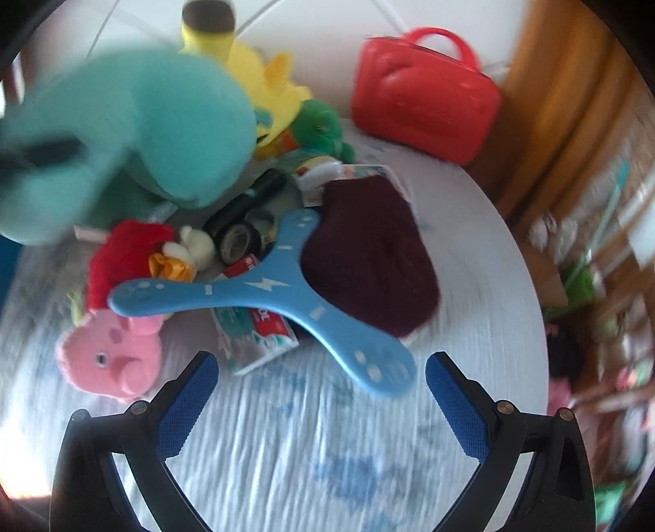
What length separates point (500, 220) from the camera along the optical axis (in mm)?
415

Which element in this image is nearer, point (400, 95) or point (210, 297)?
point (210, 297)

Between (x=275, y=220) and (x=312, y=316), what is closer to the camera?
(x=312, y=316)

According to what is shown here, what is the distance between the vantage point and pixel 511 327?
29.7 cm

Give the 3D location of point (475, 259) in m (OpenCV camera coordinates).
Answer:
(0.246, -0.031, 0.351)

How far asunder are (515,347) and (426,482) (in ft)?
0.747

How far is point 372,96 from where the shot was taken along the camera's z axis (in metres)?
0.404

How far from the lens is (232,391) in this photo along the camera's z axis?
0.229 meters

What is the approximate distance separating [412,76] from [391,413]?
538mm

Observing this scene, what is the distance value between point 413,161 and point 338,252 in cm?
34.7

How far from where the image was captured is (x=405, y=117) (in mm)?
413

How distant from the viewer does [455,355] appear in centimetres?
27.1

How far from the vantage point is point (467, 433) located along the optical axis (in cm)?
6.7

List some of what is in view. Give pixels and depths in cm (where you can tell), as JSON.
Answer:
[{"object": "pink pig plush", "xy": [111, 356]}, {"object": "maroon cloth", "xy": [369, 254], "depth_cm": 26.5}, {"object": "red plush", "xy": [123, 254], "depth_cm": 19.6}, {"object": "white tablecloth", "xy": [287, 450], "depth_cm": 20.5}, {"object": "three-armed blue boomerang", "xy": [262, 287], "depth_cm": 21.3}, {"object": "toothpaste box", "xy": [262, 332], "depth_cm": 22.8}]

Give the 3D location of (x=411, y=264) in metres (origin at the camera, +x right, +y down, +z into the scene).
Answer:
(0.100, -0.016, 0.272)

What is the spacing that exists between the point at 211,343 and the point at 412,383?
0.676 feet

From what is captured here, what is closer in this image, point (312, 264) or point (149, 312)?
point (149, 312)

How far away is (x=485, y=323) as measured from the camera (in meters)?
0.297
